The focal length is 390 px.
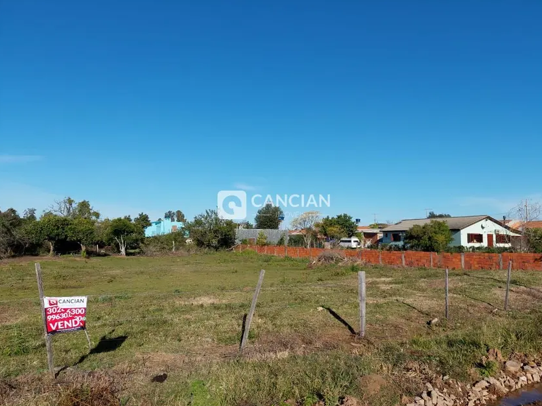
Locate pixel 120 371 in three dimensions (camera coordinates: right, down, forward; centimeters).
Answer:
(-251, 281, 643)

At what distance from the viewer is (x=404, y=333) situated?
30.7ft

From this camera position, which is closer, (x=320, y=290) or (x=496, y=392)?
(x=496, y=392)

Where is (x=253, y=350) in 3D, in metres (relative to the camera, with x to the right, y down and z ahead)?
(-0.36, 2.97, 7.74)

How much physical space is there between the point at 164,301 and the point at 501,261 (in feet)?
69.9

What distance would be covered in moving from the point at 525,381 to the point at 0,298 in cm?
1832

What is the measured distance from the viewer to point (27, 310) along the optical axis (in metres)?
12.8

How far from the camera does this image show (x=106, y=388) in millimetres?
5410

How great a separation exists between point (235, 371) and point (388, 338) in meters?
4.17

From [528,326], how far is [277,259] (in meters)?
29.9

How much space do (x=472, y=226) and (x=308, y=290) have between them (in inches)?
1530

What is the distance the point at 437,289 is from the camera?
1627cm

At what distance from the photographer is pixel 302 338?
28.5ft

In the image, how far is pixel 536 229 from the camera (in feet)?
125

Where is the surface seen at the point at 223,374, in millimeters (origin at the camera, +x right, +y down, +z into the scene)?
(-750, 2704, 6065)

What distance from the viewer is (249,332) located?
9.17 metres

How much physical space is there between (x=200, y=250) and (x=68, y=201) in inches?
1122

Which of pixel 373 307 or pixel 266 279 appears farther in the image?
pixel 266 279

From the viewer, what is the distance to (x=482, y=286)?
16643 millimetres

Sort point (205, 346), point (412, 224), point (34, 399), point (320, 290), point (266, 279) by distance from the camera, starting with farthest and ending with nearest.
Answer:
point (412, 224)
point (266, 279)
point (320, 290)
point (205, 346)
point (34, 399)

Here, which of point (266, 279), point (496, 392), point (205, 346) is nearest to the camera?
point (496, 392)

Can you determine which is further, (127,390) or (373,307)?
(373,307)

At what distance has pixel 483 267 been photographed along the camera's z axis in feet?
81.9
